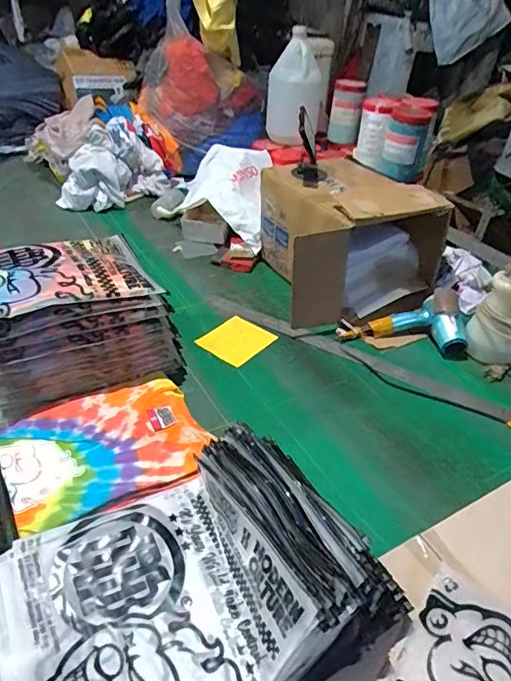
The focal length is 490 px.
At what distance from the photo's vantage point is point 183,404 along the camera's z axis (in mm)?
819

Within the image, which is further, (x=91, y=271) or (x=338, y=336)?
(x=338, y=336)

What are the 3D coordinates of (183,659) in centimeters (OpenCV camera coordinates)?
(-7.4, 32.6, 50.5)

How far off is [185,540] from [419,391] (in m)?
0.521

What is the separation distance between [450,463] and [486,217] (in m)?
1.693

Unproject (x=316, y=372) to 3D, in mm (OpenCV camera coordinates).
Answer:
(114, 61, 928)

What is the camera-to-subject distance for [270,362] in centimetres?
95.1

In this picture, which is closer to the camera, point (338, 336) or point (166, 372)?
point (166, 372)

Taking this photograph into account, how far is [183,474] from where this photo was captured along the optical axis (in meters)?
0.703

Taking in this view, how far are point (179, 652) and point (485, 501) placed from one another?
1.536 ft

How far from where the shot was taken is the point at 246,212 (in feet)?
4.236

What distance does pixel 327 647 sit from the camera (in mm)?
495

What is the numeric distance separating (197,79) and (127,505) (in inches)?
56.74

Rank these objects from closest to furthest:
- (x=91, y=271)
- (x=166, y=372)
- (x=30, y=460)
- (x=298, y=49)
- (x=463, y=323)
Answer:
(x=30, y=460) → (x=91, y=271) → (x=166, y=372) → (x=463, y=323) → (x=298, y=49)

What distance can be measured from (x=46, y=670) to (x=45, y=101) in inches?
73.08

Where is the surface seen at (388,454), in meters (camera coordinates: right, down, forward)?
(0.212, 0.182, 0.788)

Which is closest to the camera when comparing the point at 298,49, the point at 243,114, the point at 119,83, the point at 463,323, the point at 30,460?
the point at 30,460

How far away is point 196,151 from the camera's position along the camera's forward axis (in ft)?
5.742

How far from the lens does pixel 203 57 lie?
5.145ft

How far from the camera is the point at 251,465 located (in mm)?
620

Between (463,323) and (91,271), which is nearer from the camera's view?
(91,271)

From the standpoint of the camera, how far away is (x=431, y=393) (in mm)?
916

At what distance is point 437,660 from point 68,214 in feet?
4.747
